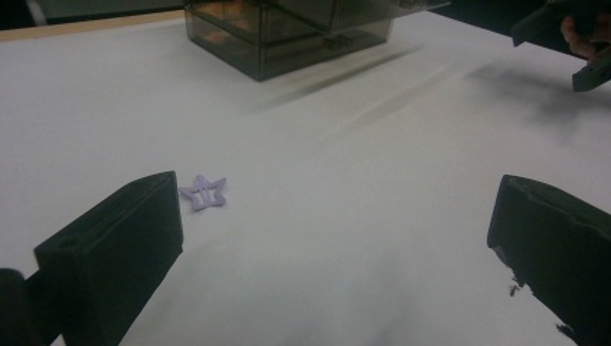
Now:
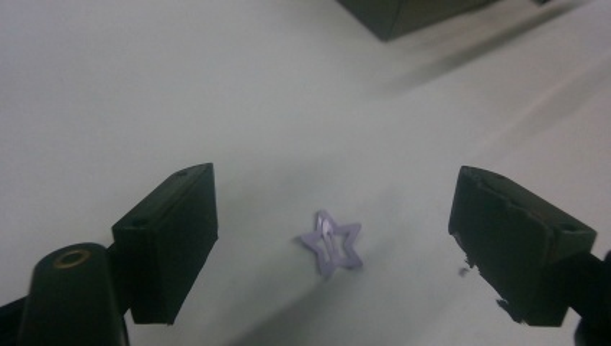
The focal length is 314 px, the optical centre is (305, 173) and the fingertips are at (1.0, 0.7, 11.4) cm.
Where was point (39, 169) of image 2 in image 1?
out of view
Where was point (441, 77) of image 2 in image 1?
[299, 99]
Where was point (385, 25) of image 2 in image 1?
[256, 70]
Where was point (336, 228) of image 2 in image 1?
[209, 184]
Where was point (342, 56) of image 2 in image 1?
[225, 92]
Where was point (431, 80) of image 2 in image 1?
[292, 100]
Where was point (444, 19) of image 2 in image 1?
[306, 66]
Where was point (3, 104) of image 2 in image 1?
out of view
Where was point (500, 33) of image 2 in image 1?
[348, 71]
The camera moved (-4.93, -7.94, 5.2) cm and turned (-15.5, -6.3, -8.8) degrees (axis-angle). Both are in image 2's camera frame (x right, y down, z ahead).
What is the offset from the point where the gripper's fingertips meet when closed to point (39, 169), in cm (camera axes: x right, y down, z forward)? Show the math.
In image 1: out of view, so can't triangulate
Estimated depth ≈ 14.2 cm
Right of the camera ≈ -12.2 cm
Down from the camera ≈ -0.2 cm
From the fingertips = (right, down, depth) - fingertips = (-12.2, -0.2, 14.2) - (1.0, 0.7, 11.4) = (-13.2, -0.9, 2.8) cm
Between the fingers? no
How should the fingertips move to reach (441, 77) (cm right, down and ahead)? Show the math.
In image 1: (299, 99)
Lens distortion: small
With the camera's turn undone = (299, 99) rotated by (15.5, 6.3, 8.8) degrees = (355, 3)
Shift in x = 355 - 441 = -86 px
Pixels from centre = 355 - 305 = 50 px
Depth = (focal length * move right - pixels from centre * move ahead) / shift = (314 * (-4.93) - 50 * 5.2) / (-86) = (-1548.02 - 260) / (-86) = -1808.02 / (-86) = 21.0 cm
Right of the camera = (x - centre x) * depth / focal length = (441 - 305) * 21.0 / 314 = 9.1 cm
Down from the camera = (y - centre y) * depth / focal length = (77 - 173) * 21.0 / 314 = -6.4 cm
From the fingertips = (right, down, depth) - fingertips = (9.1, -6.4, 21.0) - (1.0, 0.7, 11.4) = (8.1, -7.1, 9.6) cm
Between the fingers? no
